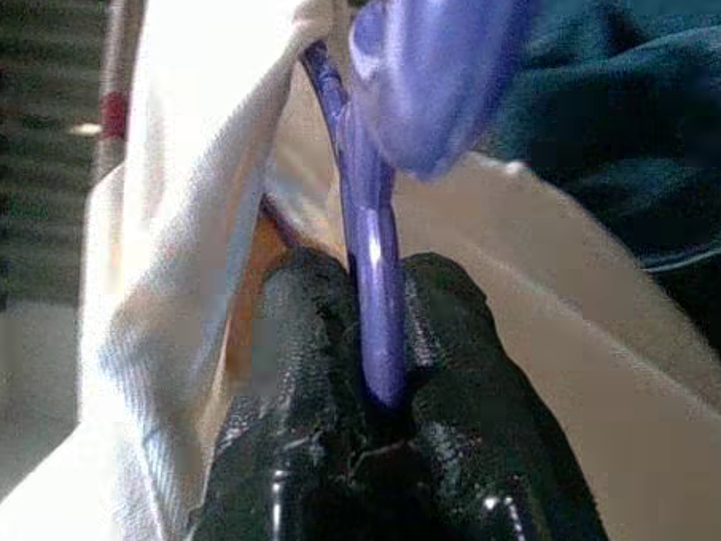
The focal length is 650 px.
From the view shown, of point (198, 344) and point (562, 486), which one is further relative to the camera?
point (198, 344)

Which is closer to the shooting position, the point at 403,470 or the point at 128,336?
the point at 403,470

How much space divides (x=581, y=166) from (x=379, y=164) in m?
0.185

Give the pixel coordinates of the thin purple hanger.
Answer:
(368, 244)

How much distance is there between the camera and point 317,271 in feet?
0.261

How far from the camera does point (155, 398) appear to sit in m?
0.105

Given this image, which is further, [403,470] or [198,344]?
[198,344]

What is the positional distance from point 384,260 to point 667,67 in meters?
0.181

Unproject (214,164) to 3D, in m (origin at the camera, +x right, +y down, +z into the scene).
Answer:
(-0.026, -0.018, 0.110)

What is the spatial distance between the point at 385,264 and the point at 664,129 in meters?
0.178

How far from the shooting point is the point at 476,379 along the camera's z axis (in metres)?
0.066

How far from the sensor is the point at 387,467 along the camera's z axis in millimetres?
63

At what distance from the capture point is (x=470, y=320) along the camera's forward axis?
0.244 ft

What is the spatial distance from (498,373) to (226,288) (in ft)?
0.205

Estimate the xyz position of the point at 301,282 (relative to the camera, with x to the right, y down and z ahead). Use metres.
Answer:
(-0.007, 0.001, 0.078)

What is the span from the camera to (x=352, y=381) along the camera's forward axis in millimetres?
66

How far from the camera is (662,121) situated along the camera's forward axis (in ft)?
0.710

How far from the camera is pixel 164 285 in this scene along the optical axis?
107 mm
